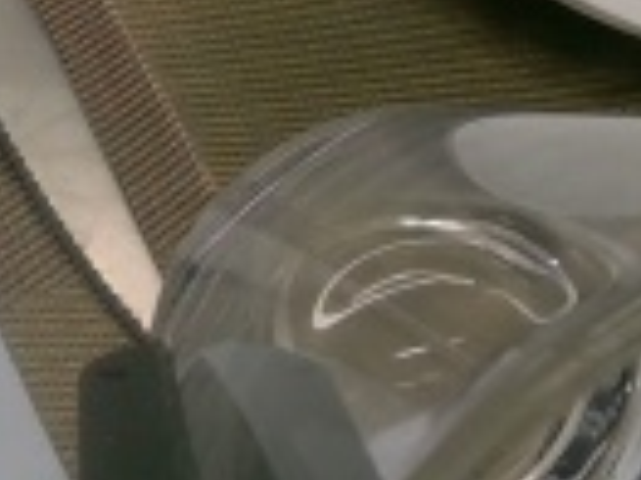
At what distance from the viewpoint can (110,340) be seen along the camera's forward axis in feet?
0.640

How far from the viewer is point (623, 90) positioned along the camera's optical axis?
0.295 m

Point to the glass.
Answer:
[530, 340]

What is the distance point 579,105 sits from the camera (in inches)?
11.22

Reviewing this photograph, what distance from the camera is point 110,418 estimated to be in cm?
9.5

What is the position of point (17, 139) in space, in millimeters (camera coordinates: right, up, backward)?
(-59, 20, -205)

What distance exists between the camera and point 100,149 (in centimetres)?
21.3

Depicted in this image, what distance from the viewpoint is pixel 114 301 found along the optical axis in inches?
7.80

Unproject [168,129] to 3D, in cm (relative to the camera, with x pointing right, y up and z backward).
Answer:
(-3.2, 2.3, -22.7)

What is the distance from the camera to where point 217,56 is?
0.798 feet

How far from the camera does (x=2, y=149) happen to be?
0.206 m
